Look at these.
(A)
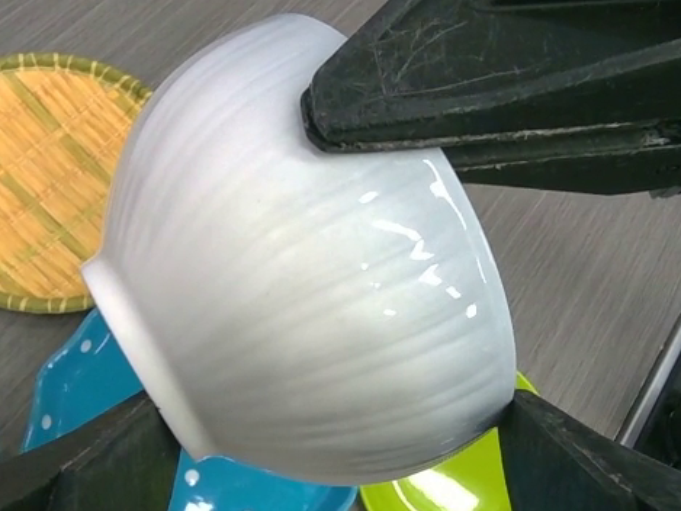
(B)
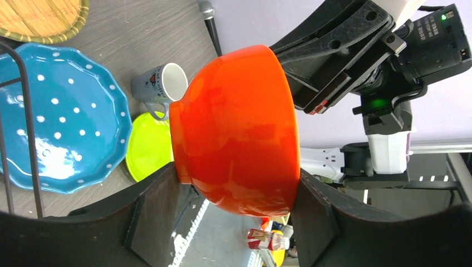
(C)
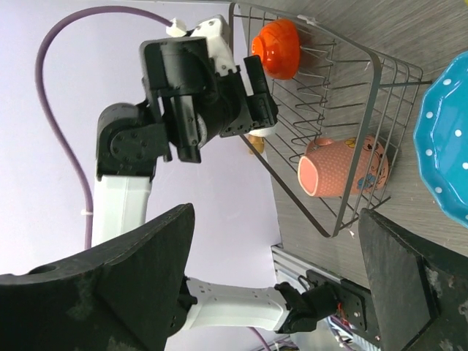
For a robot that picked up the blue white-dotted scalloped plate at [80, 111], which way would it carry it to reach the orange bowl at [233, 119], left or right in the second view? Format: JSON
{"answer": "right"}

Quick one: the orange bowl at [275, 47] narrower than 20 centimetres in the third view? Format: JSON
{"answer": true}

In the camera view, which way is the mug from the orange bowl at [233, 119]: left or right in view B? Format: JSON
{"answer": "left"}

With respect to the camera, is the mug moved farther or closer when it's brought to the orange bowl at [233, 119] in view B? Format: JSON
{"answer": "closer"}

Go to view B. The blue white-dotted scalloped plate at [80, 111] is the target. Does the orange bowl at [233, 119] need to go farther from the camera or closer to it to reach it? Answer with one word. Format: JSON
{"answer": "farther"}

